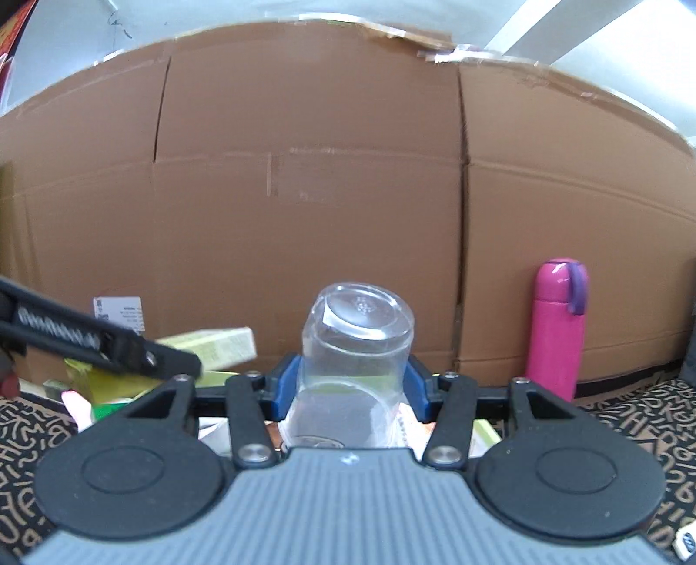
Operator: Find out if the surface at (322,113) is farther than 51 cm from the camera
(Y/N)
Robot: N.
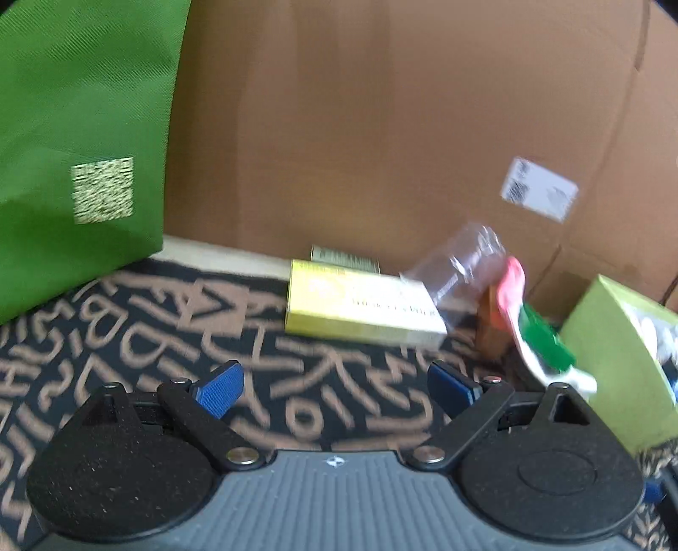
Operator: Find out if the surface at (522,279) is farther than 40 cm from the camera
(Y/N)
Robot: N.
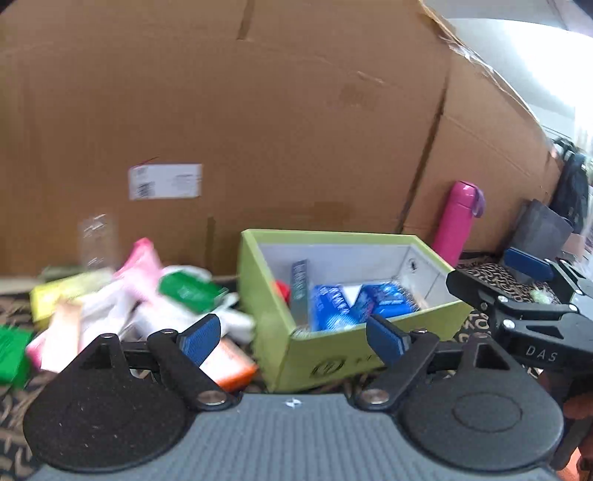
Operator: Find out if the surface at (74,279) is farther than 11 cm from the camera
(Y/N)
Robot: Y.
